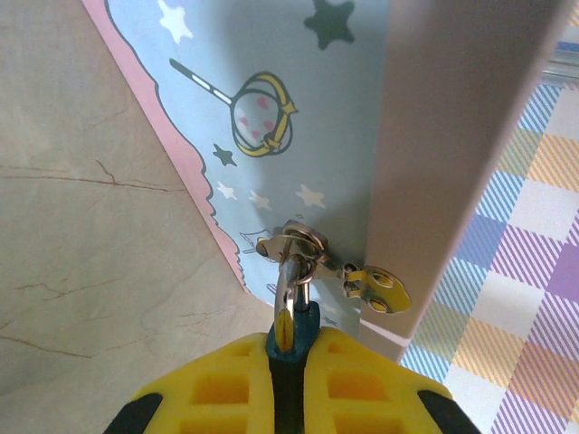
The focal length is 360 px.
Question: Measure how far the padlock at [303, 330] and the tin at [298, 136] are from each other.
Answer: Somewhere around 4.5 centimeters.

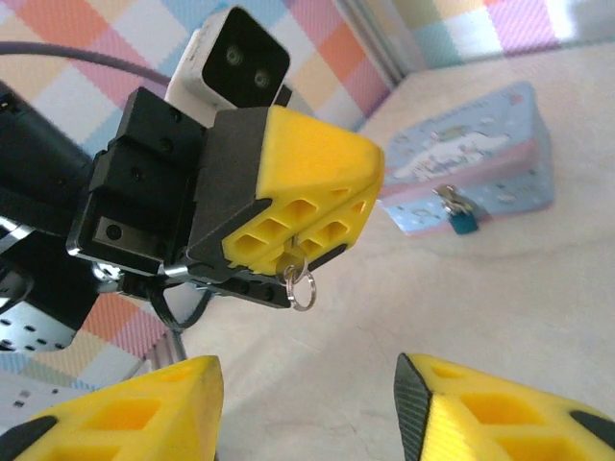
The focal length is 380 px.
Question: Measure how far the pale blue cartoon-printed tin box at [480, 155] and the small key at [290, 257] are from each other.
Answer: Somewhere around 31.2 centimeters.

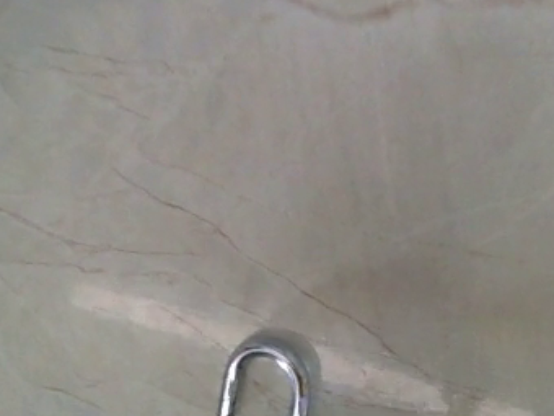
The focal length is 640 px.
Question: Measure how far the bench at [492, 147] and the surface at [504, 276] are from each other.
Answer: Somewhere around 2.6 centimeters.

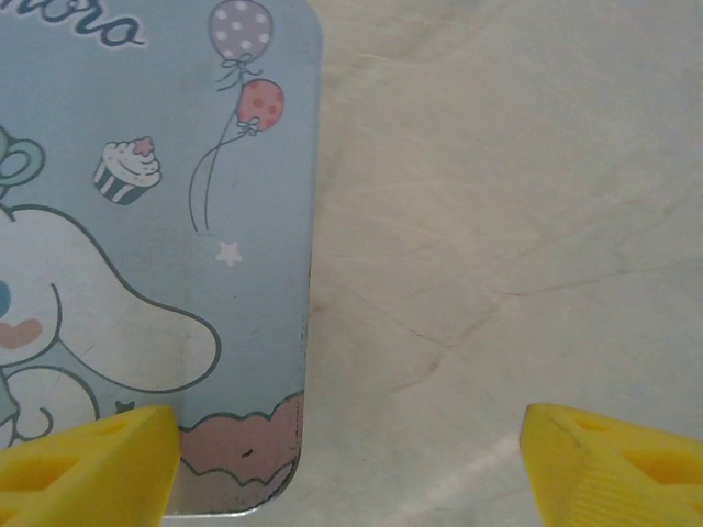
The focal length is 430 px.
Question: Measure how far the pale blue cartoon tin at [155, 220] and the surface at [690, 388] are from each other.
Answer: Somewhere around 23.6 centimeters.

